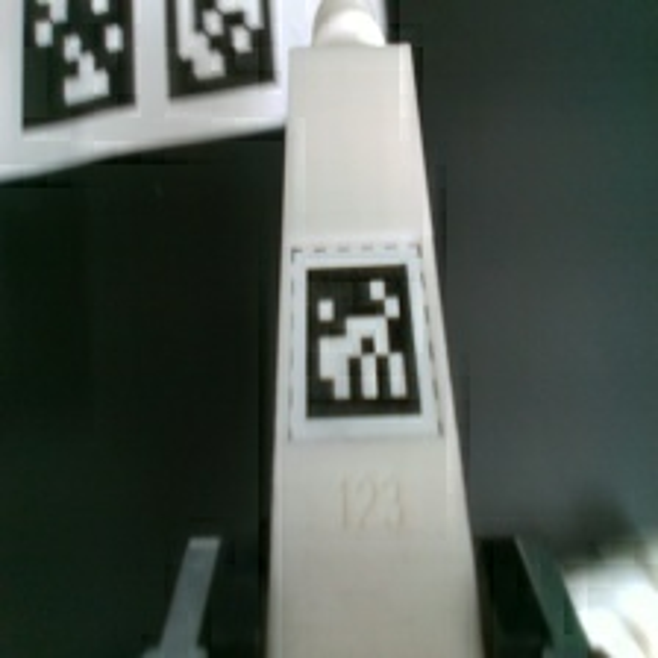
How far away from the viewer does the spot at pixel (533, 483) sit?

21.6 cm

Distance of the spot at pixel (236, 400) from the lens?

20.6 cm

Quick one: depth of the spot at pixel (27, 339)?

19.9 cm

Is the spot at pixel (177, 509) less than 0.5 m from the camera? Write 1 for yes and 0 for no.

1

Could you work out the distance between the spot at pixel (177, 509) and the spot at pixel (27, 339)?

7.6 cm

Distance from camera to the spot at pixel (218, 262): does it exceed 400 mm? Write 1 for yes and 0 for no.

0

